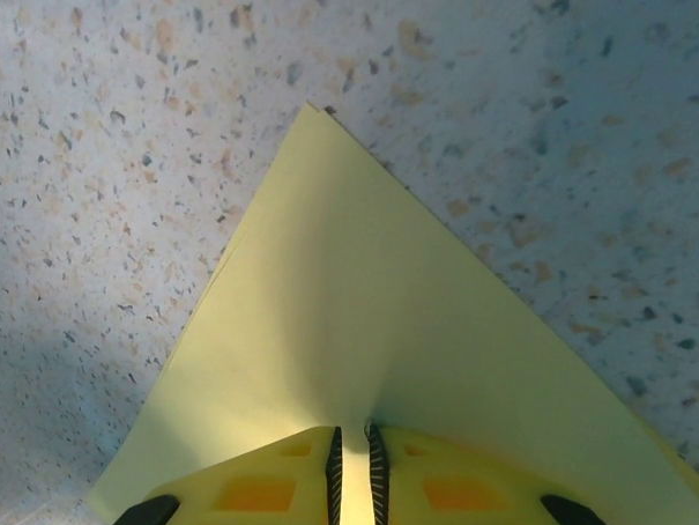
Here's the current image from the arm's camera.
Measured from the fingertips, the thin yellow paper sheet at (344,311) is 3.1 cm away.
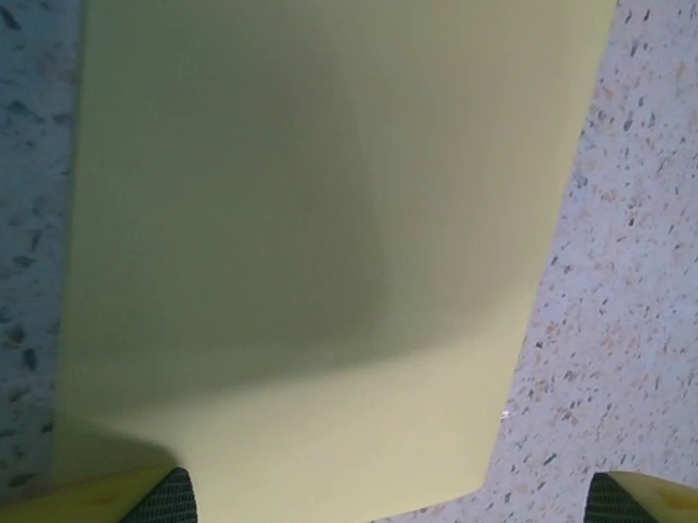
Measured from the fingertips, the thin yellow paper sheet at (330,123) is 6.0 cm away.
